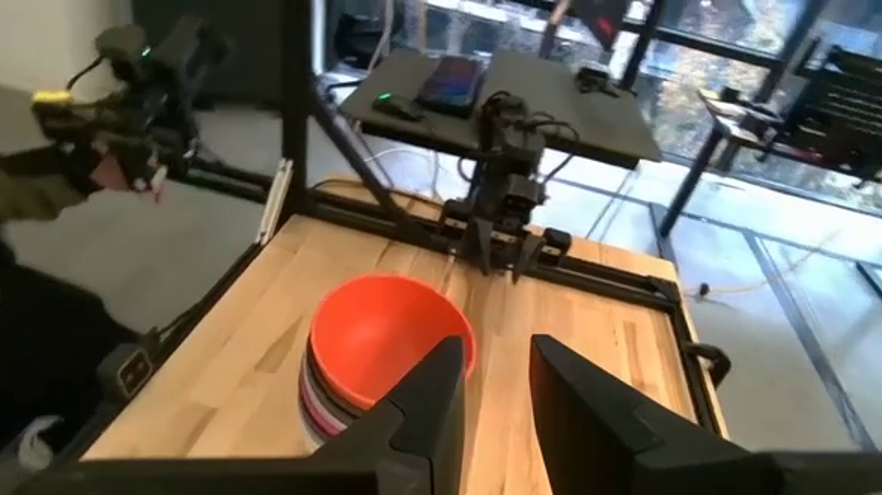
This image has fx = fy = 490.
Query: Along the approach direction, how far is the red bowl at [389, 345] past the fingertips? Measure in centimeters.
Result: 33.0 cm
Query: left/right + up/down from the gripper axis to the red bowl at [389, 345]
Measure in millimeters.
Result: left 77 mm / down 181 mm
